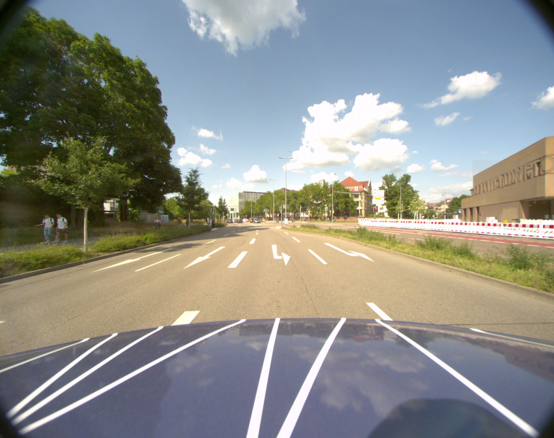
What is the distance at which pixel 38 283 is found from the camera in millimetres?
5634

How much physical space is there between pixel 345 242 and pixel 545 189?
681 inches

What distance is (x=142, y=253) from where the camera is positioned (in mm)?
10386

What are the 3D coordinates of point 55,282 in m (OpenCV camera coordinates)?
(-6.54, 1.79, 5.70)

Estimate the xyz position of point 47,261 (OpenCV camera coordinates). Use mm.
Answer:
(-7910, 1384, 6675)

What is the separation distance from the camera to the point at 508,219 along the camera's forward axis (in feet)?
65.7

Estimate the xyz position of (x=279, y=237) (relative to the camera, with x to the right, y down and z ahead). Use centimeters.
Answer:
(8, 139, 1609)

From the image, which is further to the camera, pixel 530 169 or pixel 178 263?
pixel 530 169

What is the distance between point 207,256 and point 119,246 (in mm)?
4958

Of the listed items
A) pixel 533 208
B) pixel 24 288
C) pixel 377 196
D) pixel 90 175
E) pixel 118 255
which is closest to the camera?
pixel 24 288

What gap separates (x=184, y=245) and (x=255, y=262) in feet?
26.4

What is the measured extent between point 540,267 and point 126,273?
38.9 feet

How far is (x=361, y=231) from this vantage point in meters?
14.0

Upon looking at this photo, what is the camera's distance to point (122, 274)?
6.35m

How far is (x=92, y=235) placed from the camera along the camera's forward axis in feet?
53.2

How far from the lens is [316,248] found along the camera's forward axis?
10349 mm

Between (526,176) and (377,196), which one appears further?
(377,196)

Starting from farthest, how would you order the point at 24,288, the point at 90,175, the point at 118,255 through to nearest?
the point at 118,255 → the point at 90,175 → the point at 24,288

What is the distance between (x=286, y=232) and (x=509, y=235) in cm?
1769

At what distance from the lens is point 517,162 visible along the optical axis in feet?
60.8

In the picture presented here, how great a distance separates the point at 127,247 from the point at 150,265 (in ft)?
12.8

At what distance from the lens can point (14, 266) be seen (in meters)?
5.92

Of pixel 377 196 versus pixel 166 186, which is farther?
pixel 377 196
